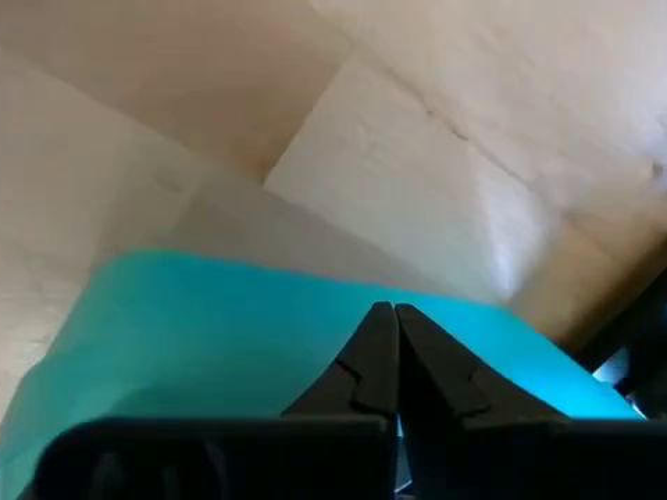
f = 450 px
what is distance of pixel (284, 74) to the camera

11.4 cm

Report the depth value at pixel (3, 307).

12.8 cm

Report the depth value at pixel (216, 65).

10.9 cm

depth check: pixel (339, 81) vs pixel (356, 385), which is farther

Pixel (339, 81)

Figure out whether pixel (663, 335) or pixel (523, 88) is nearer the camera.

Pixel (523, 88)

